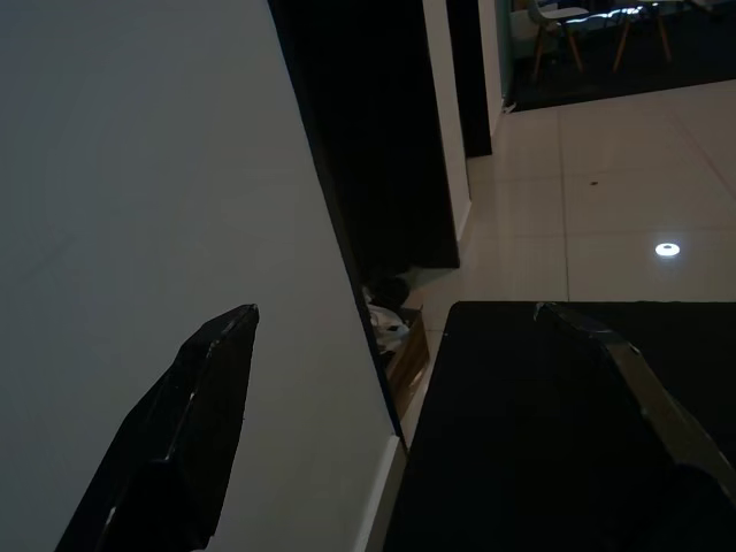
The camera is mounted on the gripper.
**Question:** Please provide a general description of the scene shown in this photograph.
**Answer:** The photograph shows a dimly lit interior with a pale wall on the left, dark doorway-like areas beyond it and a light tiled floor. A flat black surface occupies the lower right, and two dark gripper fingers extend into view from the bottom. Part of a white chair with wooden legs is visible in the background at the upper right.

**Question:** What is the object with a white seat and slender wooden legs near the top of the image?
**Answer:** A chair

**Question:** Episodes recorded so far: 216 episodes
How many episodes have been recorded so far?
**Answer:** 216 episodes

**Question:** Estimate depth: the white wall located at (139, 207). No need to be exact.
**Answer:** About 396 millimeters.

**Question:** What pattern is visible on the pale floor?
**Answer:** The floor is marked by thin, straight lines that divide it into large tiles.

